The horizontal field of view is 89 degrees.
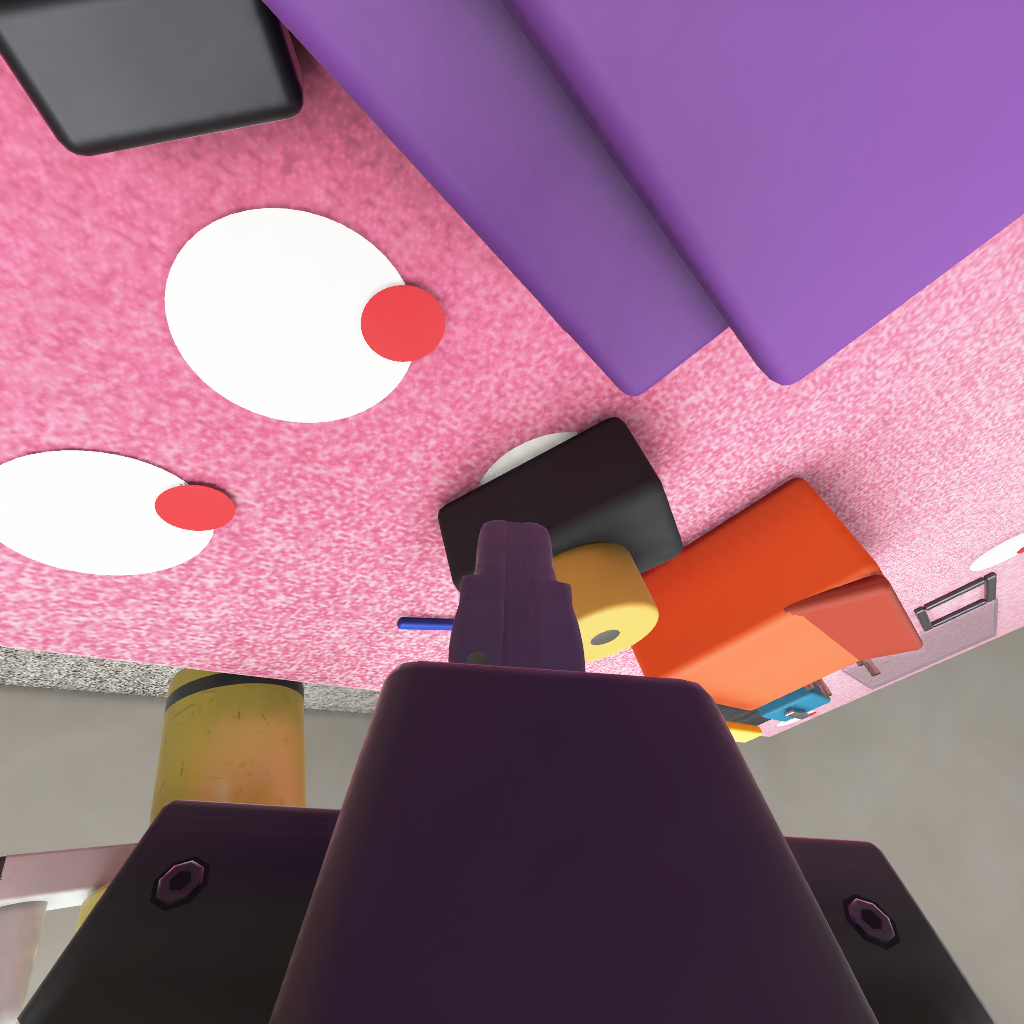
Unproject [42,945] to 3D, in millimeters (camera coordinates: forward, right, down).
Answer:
(1308, -1183, 1093)

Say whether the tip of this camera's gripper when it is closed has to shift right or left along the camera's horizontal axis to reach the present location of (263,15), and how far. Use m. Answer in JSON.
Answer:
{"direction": "left", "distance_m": 0.056}

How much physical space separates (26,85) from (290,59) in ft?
0.19

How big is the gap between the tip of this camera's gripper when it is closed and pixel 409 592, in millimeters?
218

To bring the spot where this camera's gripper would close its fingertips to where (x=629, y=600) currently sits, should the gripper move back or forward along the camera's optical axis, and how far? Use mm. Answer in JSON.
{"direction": "forward", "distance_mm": 77}

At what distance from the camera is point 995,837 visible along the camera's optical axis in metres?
1.97

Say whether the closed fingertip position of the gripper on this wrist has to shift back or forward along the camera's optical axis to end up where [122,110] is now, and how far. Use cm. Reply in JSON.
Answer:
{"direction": "back", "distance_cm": 4.6}

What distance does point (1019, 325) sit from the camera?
12.71 inches

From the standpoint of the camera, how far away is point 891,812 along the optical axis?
2179mm

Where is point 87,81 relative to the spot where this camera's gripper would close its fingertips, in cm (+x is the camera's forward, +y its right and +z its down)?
(-5.1, -9.6, -10.8)

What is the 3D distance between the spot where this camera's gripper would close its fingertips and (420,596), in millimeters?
224

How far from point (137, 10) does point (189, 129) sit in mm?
21

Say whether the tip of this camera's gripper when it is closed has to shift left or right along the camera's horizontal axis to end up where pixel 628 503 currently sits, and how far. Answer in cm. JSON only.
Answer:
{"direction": "right", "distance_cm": 5.6}

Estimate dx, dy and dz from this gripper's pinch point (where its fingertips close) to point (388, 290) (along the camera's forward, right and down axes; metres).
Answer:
(0.030, -0.048, -0.096)

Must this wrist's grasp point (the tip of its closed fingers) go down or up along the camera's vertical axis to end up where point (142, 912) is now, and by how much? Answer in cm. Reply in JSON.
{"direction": "down", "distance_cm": 2.5}

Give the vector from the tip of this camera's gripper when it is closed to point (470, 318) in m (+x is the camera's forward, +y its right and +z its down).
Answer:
(0.051, -0.018, -0.093)

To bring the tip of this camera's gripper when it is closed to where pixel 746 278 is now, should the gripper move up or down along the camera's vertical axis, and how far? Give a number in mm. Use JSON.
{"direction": "up", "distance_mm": 49}

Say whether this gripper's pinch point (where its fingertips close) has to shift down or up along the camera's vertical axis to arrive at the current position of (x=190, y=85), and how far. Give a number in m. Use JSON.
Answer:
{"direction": "up", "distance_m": 0.111}

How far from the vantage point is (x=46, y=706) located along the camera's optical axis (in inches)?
62.51

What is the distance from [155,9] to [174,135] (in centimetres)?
2.4
